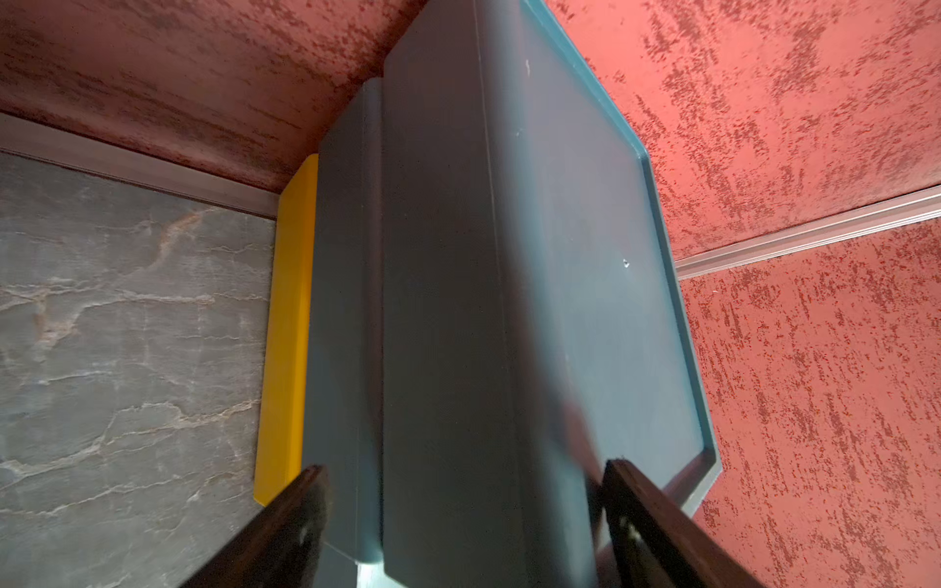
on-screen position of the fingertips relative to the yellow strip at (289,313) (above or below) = below
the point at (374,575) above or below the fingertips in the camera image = below
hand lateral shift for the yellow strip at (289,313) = left 10.9 centimetres
